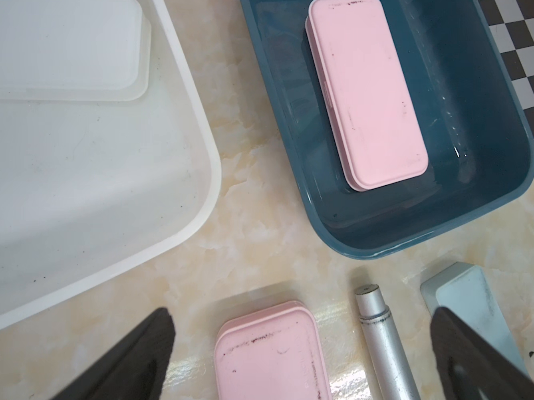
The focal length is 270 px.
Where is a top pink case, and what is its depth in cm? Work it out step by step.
Position in the image: (375, 125)
Edge pixels: (324, 99), (403, 76)
Apparent size = sqrt((403 - 324)^2 + (99 - 76)^2) = 82 px
Real size: about 9.0 cm
Depth = focal length * real size / apparent size = 270 * 9.0 / 82 = 29.6 cm
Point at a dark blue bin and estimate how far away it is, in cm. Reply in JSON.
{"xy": [476, 133], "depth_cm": 31.5}
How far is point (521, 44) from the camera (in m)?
0.340
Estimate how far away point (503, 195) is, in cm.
25.1
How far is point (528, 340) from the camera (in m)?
0.308
